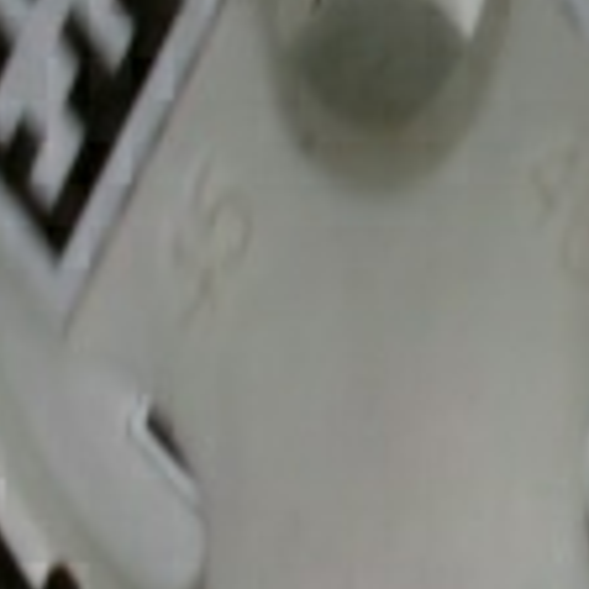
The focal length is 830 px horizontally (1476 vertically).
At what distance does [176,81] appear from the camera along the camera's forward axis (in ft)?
0.252

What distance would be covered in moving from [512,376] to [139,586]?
0.493 ft

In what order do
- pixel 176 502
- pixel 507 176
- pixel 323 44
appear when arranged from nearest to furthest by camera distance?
pixel 507 176
pixel 323 44
pixel 176 502

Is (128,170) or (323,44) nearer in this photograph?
(128,170)

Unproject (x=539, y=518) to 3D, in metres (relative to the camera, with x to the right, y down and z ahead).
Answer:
(0.025, 0.013, 0.084)

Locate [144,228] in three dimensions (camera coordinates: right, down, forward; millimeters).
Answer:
(-14, -4, 80)

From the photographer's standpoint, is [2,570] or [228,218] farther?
[2,570]

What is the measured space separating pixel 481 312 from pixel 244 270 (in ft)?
0.075

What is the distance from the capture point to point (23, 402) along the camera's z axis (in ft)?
0.666

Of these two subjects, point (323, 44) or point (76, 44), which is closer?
point (76, 44)

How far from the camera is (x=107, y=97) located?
0.077 metres

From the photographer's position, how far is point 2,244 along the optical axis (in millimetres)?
81

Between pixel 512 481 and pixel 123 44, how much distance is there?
1.75 inches

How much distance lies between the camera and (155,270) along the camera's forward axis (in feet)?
0.265

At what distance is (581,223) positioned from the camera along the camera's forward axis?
77mm

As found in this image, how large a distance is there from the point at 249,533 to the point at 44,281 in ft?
0.079

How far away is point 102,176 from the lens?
0.079 meters

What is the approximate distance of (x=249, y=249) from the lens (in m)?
0.080

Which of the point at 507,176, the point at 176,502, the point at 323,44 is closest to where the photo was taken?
the point at 507,176

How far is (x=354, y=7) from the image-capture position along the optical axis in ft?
0.406

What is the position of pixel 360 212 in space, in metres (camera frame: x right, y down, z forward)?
(0.006, -0.004, 0.078)

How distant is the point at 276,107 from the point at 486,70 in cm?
2.0
